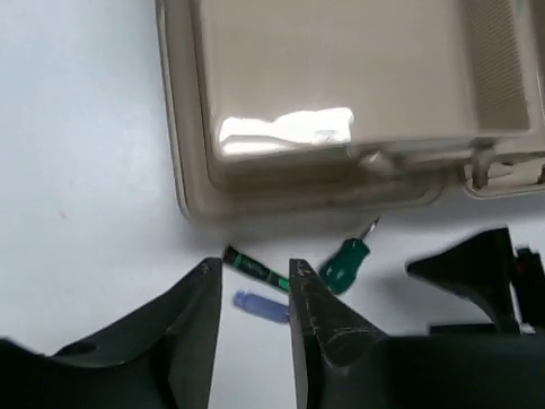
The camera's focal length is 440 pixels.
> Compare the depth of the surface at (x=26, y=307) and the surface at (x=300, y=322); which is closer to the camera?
the surface at (x=300, y=322)
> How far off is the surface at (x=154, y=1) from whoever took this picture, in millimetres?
about 435 millimetres
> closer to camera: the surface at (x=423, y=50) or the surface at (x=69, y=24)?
the surface at (x=423, y=50)
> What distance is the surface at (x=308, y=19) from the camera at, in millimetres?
about 251 millimetres
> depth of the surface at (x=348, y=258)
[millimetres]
about 425 millimetres
